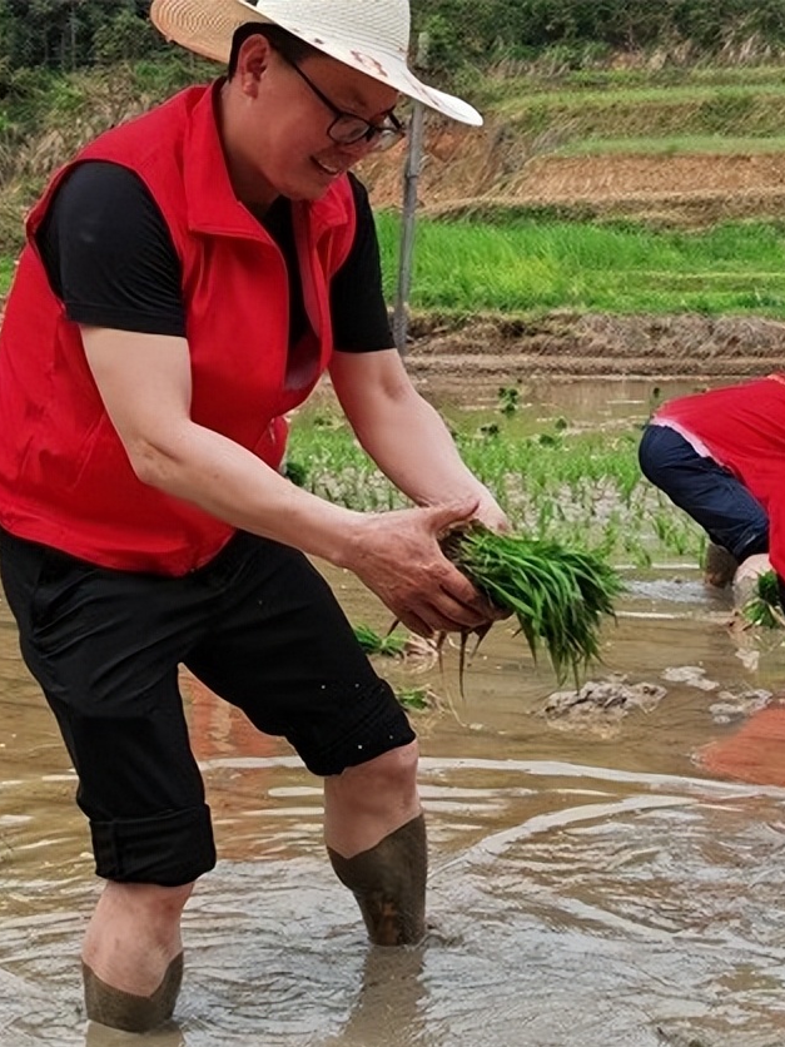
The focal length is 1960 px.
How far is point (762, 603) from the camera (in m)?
6.578
